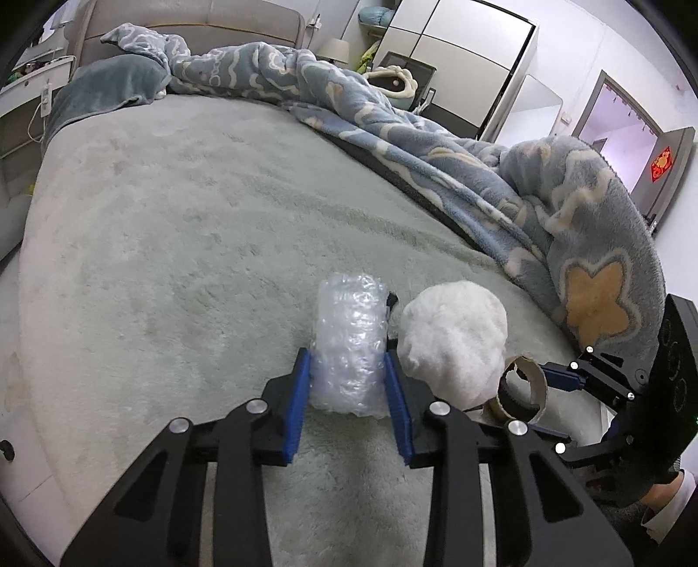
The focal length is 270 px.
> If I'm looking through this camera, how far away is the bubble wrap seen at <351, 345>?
0.112 meters
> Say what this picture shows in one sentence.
Two black robot grippers are working with a few small items on a bed in a bedroom.
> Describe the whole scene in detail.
A black gripper with blue-tipped fingers is positioned around a bubble-wrapped item on a bed with a grey-green plush cover. A white fluffy ball and a cardboard ring are to its right, where a second black gripper reaches in. A rumpled blue-grey patterned blanket lies along the far side of the bed, with a white cabinet and an open doorway in the background.
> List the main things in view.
Bubble-wrapped item, white fluffy ball, cardboard ring, two grippers, bed, patterned blanket, cabinet, door
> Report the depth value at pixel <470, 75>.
1.334 meters
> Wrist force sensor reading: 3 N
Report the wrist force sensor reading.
3 N
